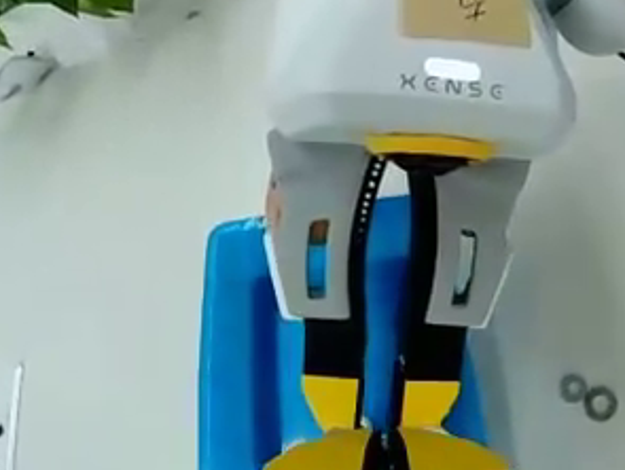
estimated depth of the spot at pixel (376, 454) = 10.4 cm
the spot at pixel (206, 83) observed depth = 39.8 cm
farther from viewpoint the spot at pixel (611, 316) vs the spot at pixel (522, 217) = the spot at pixel (522, 217)
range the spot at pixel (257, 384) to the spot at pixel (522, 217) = 18.7 cm
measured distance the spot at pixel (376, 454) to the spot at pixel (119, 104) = 42.6 cm
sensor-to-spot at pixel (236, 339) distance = 22.9 cm
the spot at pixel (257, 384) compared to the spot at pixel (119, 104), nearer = the spot at pixel (257, 384)
